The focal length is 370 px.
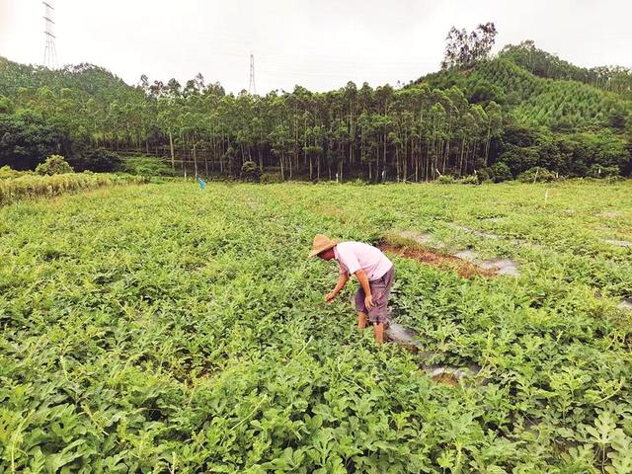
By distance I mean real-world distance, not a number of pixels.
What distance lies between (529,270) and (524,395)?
4.37m

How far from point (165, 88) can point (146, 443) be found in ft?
231

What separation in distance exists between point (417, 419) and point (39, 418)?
2906 millimetres

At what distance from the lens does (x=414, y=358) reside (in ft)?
15.0

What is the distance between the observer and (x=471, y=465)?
278 cm

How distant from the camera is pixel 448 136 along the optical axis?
45.2 meters

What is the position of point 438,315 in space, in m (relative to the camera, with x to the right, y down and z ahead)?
(1.77, 1.13, 5.35)

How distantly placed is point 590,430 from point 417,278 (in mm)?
3742

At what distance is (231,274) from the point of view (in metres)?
7.06

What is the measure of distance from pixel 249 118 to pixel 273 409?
4949cm

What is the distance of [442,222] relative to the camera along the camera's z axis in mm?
13602

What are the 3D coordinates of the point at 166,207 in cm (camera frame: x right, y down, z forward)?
(-602, -117, 1494)

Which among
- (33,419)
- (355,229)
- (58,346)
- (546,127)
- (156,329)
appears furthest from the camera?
(546,127)

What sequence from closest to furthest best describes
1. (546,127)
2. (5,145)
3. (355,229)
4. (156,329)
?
(156,329) → (355,229) → (5,145) → (546,127)

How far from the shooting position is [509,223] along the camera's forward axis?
40.4ft

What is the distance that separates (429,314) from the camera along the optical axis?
5480 mm

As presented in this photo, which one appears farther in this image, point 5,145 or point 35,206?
point 5,145

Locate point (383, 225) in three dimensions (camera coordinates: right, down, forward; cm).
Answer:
(238, -40, 1305)

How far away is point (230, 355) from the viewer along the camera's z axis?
4059mm

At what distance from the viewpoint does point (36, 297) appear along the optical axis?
5.11 metres

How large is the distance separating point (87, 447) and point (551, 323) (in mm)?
5046

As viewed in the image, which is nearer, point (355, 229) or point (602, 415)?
point (602, 415)

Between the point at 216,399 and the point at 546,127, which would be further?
the point at 546,127
